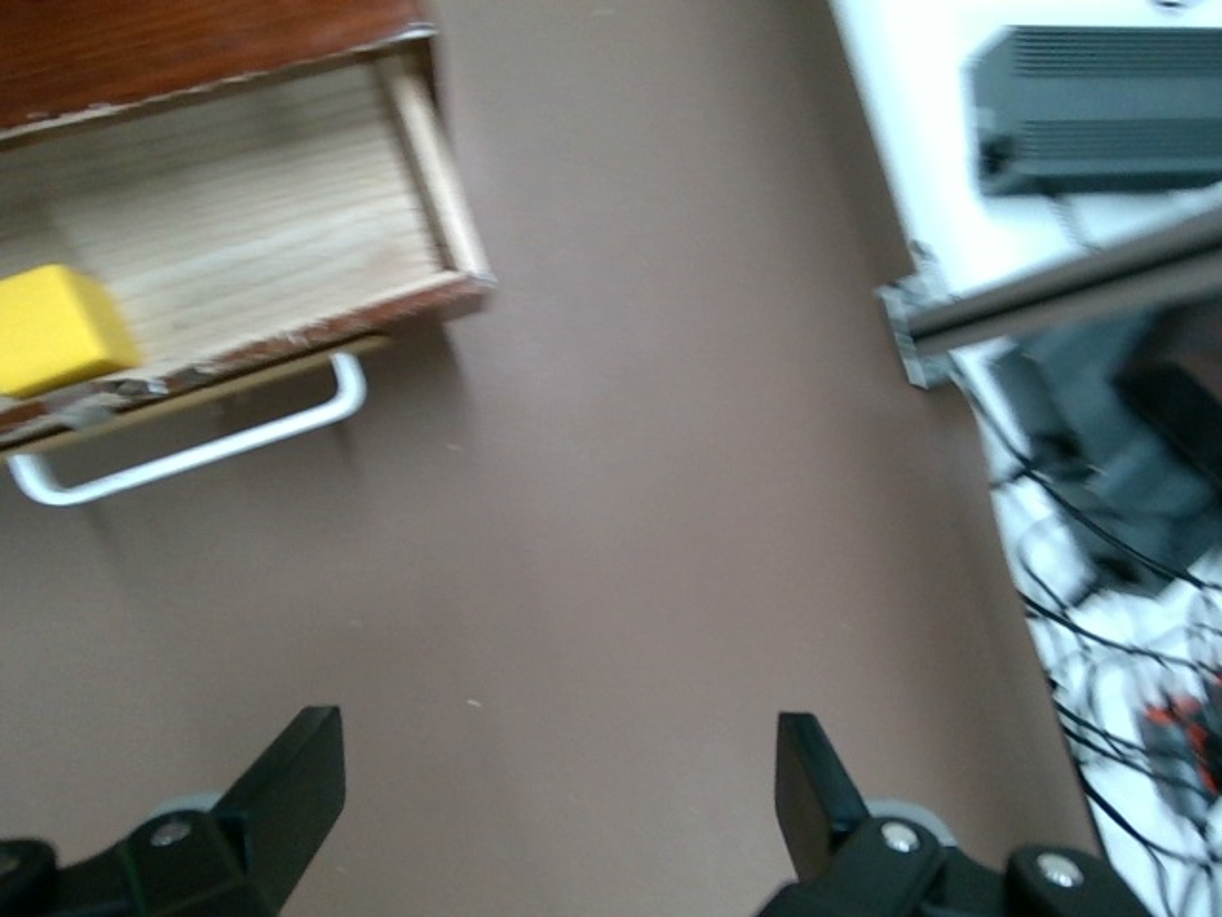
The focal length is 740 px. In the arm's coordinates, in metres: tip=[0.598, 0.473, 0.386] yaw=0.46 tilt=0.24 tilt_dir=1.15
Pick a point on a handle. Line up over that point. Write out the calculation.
Handle: pixel (31, 469)
Where the gripper would land: (496, 563)
Gap right in the image ≈ -0.242 m
Gap up in the image ≈ 0.066 m
Image right, in the arm's axes = (cos(yaw), sin(yaw)) = (cos(0.46), sin(0.46)) = (0.896, 0.444)
Image up, in the arm's axes = (-sin(yaw), cos(yaw)) = (-0.444, 0.896)
Move = gap right × image right + gap up × image up = -0.242 × (0.896, 0.444) + 0.066 × (-0.444, 0.896) = (-0.246, -0.048) m
Target = tip + move = (0.598, 0.473) + (-0.246, -0.048) = (0.352, 0.425) m
Length of the move = √((-0.246)² + (-0.048)²) = 0.251 m
Already lined up (within 0.02 m)? 0.251 ≥ 0.02, so no
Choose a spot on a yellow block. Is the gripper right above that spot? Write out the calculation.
Yellow block: pixel (65, 335)
Where the gripper would land: (496, 563)
Gap right in the image ≈ -0.203 m
Gap up in the image ≈ 0.126 m
Image right, in the arm's axes = (cos(yaw), sin(yaw)) = (cos(0.46), sin(0.46)) = (0.896, 0.444)
Image up, in the arm's axes = (-sin(yaw), cos(yaw)) = (-0.444, 0.896)
Move = gap right × image right + gap up × image up = -0.203 × (0.896, 0.444) + 0.126 × (-0.444, 0.896) = (-0.238, 0.023) m
Target = tip + move = (0.598, 0.473) + (-0.238, 0.023) = (0.360, 0.496) m
Length of the move = √((-0.238)² + 0.023²) = 0.239 m
Lined up (within 0.02 m)? 0.239 ≥ 0.02, so no
